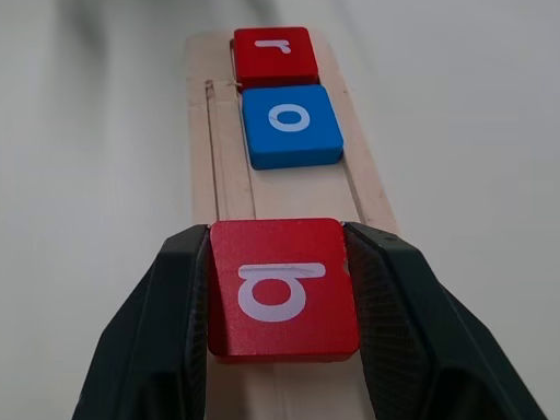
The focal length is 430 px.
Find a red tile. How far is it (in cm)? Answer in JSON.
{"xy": [280, 288], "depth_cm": 9.1}
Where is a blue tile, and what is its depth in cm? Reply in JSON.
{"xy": [293, 131], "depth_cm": 13.6}
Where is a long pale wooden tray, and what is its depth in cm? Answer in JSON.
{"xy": [300, 411], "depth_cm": 10.0}
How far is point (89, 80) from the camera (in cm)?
17.5
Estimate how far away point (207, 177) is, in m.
0.136
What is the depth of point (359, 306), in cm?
9.1
